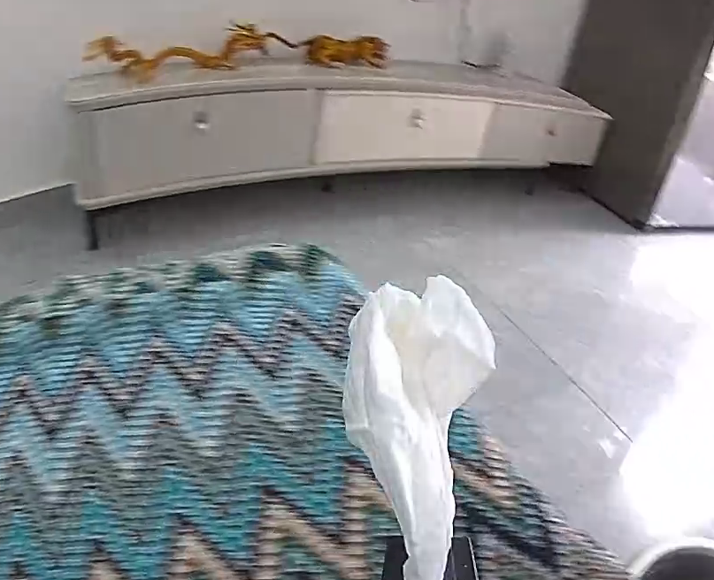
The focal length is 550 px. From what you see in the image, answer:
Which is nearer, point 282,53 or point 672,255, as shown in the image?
point 282,53

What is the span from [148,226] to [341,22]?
84.5 cm

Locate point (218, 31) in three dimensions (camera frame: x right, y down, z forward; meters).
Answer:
(-0.408, -0.765, 1.423)

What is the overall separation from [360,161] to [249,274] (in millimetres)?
1255

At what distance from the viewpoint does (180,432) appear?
265 mm

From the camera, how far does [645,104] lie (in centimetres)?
176.4

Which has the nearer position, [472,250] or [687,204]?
[472,250]

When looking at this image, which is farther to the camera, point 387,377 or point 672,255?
point 672,255

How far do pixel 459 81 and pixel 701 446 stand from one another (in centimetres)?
126.7

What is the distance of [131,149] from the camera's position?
123.2 cm

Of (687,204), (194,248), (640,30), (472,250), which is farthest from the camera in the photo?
(687,204)

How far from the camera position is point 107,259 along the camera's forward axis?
4.173 ft

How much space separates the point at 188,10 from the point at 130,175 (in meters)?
0.512

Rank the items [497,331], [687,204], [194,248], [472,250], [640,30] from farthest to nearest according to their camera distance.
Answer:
1. [687,204]
2. [640,30]
3. [472,250]
4. [194,248]
5. [497,331]

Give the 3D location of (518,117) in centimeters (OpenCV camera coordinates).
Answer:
(51.7, -60.6, 173.3)

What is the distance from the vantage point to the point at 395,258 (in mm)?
1401

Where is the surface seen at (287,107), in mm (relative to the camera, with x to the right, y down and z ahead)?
(-190, -486, 1376)

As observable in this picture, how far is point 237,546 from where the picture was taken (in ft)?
0.699

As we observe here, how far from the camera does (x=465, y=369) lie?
126 mm

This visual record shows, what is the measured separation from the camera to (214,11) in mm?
1379

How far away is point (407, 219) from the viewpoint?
1608mm

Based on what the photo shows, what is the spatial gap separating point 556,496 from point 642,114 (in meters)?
1.586

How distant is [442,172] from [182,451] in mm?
1857
